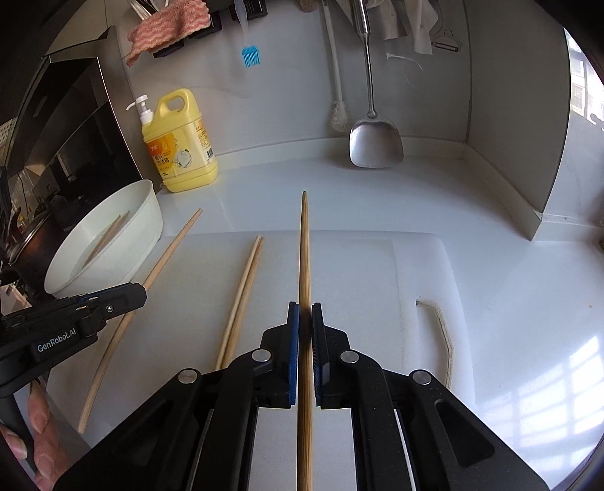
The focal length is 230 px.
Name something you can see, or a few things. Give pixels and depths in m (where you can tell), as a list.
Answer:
- dark glossy panel (68, 125)
- white counter (378, 196): 0.318 m
- window (579, 91)

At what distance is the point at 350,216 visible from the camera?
29.3 centimetres

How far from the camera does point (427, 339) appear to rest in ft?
0.527

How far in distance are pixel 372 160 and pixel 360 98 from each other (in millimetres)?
136

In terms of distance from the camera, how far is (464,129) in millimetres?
353

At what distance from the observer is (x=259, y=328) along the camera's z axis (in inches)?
7.53

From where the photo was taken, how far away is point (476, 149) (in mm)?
340

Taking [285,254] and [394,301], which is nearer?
[394,301]

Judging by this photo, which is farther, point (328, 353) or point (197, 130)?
point (197, 130)

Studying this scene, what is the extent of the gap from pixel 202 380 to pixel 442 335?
17.7cm

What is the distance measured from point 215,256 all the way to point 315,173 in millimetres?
237

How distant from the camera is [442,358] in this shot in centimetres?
14.6

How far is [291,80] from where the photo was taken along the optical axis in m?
0.351

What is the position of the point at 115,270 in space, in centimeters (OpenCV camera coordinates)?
(-25.7, 1.8, 24.0)

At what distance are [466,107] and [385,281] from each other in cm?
44.0

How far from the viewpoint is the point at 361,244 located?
242mm

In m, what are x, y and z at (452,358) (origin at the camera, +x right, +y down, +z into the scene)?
(0.117, 0.080, 0.143)

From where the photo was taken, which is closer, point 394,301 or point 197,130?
point 394,301
